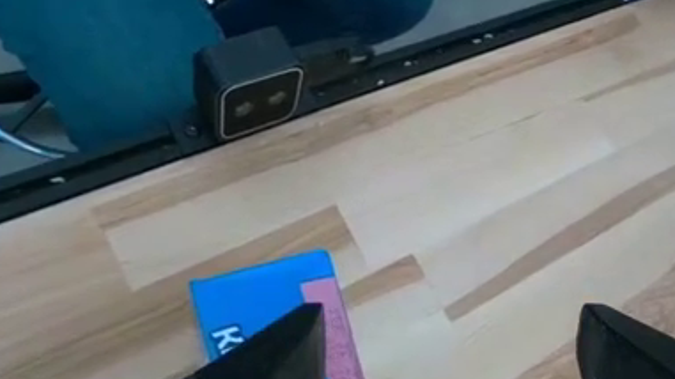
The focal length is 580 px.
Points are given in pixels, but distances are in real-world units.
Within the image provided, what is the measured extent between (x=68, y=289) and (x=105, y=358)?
37mm

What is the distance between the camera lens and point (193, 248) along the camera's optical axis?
0.298 metres

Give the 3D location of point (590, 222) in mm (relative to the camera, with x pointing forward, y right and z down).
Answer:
(357, 166, 21)

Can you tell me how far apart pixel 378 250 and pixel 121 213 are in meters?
0.134

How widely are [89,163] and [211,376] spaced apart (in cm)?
25.4

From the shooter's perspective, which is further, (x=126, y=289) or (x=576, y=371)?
(x=576, y=371)

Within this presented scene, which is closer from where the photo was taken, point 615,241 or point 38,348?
point 38,348

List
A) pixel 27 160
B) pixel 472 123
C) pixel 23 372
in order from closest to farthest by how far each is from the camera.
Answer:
pixel 23 372 < pixel 472 123 < pixel 27 160

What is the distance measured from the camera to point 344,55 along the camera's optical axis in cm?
32.8

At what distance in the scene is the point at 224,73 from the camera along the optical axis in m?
0.278

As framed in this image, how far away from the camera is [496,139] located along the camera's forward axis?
1.205ft

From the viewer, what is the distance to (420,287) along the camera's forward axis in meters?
0.316

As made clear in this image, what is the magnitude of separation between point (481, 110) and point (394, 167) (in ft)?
0.257

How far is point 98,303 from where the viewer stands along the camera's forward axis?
27.8cm

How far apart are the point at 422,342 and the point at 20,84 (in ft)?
3.556

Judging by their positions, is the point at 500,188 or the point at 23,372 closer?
the point at 23,372

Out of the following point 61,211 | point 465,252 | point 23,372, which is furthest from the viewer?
point 465,252

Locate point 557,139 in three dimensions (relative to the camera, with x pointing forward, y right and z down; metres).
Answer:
(0.378, 0.150, -0.035)

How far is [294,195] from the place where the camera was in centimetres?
32.1

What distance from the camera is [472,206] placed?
343 millimetres

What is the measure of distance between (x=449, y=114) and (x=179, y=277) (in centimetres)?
19.1

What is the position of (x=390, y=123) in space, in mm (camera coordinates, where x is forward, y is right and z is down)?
(353, 34, -40)

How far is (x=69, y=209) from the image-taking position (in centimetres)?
29.3
